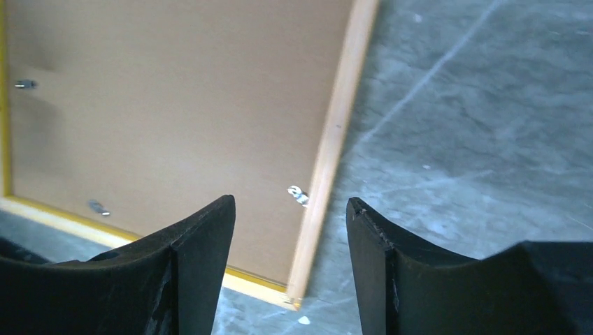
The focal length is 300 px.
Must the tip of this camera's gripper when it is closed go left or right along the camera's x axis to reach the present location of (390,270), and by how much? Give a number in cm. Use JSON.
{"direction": "right", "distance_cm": 2.8}

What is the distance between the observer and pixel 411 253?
0.077 metres

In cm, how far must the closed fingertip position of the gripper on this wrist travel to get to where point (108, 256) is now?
8.6

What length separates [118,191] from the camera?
0.289m

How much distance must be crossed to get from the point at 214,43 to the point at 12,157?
248 mm

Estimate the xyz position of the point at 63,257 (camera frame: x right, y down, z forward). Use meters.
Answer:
(-0.266, 0.102, 0.334)

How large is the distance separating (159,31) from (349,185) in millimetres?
204

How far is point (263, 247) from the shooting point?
10.61 inches

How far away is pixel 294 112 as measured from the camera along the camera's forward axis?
242 millimetres

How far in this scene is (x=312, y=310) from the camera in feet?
0.928

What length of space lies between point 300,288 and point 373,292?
18.6 cm

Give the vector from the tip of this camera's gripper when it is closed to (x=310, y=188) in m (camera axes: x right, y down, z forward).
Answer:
(0.013, -0.001, 0.098)

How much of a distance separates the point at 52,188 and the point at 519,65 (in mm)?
425

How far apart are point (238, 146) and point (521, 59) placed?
21.7 centimetres

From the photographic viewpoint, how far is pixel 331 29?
224 mm

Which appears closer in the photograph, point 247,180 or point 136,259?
point 136,259

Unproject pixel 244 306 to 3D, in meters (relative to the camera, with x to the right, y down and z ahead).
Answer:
(-0.057, 0.138, 0.298)

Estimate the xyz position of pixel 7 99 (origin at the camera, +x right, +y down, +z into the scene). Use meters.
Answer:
(-0.286, -0.065, 0.292)

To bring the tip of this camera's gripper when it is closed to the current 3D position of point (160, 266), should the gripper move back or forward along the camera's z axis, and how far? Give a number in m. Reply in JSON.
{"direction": "back", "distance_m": 0.078}

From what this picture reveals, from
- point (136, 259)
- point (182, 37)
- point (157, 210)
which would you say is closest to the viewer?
point (136, 259)

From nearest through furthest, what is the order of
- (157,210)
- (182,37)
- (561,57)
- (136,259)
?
(136,259), (561,57), (182,37), (157,210)

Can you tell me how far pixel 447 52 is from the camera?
0.701ft

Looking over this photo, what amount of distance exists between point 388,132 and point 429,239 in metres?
0.094

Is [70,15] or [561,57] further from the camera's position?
[70,15]

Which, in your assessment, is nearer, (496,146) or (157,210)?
(496,146)

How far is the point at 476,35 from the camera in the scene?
0.208 m

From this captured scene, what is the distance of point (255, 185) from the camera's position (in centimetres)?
25.8
